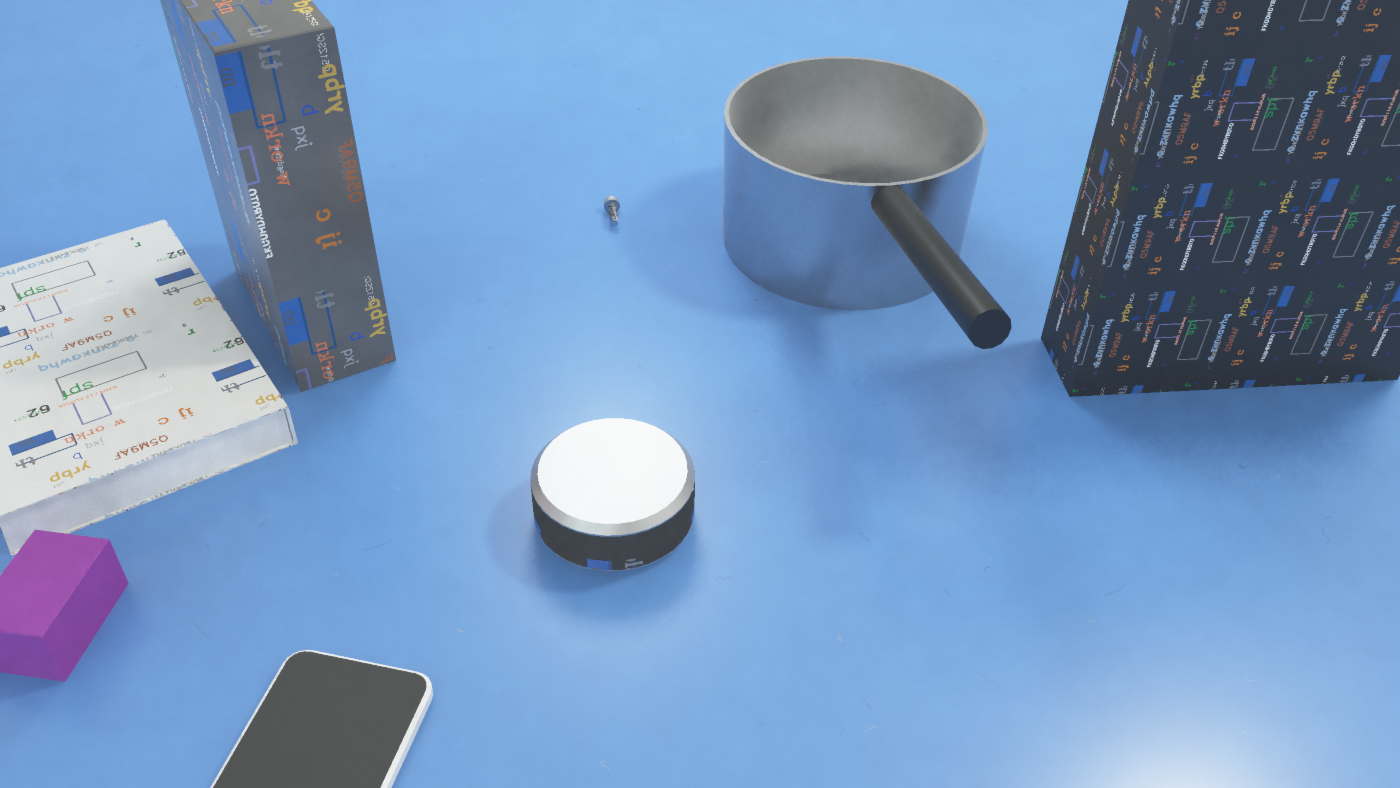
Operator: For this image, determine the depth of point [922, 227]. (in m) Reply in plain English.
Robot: Estimated at 0.679 metres.
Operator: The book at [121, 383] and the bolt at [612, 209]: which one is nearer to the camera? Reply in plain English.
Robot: Should be the book.
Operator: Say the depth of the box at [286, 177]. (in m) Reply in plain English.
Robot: Roughly 0.640 metres from the viewpoint.
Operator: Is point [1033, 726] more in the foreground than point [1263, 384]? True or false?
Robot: True.
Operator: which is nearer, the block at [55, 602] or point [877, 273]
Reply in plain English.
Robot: The closer one is the block at [55, 602].
